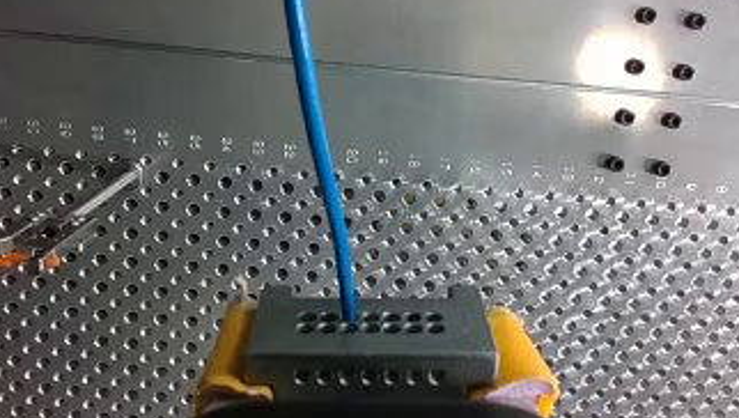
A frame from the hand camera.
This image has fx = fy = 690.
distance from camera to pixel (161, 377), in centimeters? Somewhere near 48.2 cm.
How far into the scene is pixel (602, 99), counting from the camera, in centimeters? Estimated at 43.5 cm.
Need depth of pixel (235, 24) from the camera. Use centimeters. About 41.8 cm.
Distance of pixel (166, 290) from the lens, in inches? Looks like 18.4 in.
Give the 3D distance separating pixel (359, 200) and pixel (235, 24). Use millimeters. Close to 133 mm.
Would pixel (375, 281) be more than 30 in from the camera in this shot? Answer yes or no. No.
